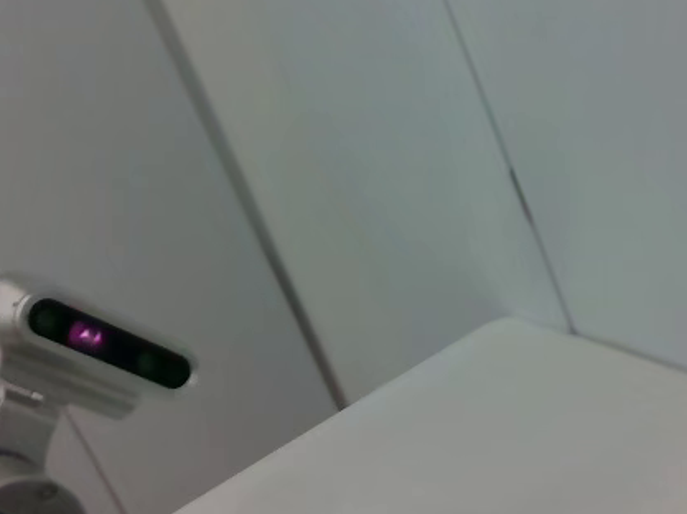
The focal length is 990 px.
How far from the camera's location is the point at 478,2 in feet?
2.169

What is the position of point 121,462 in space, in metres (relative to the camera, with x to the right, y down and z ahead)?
(-0.328, 0.304, 1.528)

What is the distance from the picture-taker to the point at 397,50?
80.4 cm

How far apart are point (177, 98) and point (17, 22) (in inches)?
8.72

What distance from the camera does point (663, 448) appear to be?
650mm

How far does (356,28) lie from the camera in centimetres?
84.9

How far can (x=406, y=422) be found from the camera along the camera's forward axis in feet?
2.708

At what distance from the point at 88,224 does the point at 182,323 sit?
7.78 inches

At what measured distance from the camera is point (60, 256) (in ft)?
4.676

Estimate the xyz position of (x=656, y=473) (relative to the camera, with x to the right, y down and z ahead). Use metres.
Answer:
(0.199, 0.138, 0.629)

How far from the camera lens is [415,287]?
1037 mm

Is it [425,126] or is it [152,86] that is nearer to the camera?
[425,126]

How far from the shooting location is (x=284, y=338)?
1.536 m

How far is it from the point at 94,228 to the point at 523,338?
2.480 feet

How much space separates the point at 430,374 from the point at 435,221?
140mm

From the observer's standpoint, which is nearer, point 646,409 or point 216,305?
point 646,409

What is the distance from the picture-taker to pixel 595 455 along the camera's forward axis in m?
0.676

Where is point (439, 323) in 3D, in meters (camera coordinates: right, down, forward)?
(0.099, 0.070, 1.036)

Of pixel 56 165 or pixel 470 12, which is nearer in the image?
pixel 470 12

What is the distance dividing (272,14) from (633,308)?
49.4 cm

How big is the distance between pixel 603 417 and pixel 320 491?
8.83 inches
